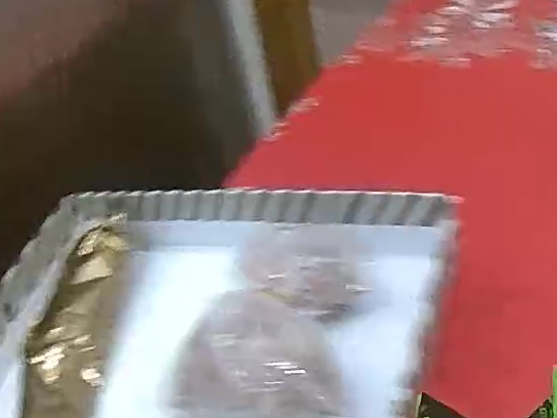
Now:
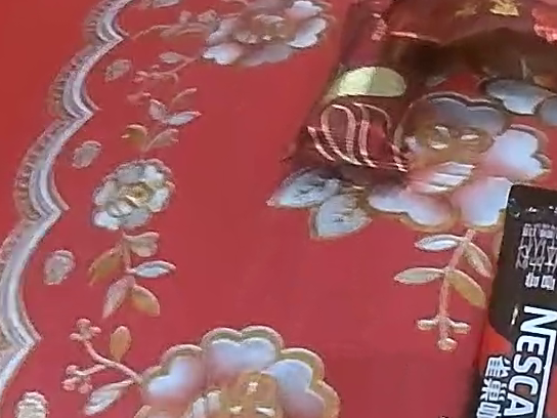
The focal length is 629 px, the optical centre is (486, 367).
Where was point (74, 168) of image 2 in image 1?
out of view
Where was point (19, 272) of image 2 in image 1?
out of view
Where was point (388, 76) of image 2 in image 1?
out of view
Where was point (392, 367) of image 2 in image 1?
out of view
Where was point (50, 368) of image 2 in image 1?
out of view
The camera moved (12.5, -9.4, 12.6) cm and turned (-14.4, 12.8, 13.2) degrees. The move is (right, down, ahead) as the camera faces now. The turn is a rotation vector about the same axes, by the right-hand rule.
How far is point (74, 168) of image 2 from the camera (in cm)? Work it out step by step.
In image 1: out of view, so can't triangulate
Estimated depth ~ 16.4 cm
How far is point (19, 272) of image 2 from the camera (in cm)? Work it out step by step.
In image 1: out of view, so can't triangulate
Estimated depth ~ 14.9 cm
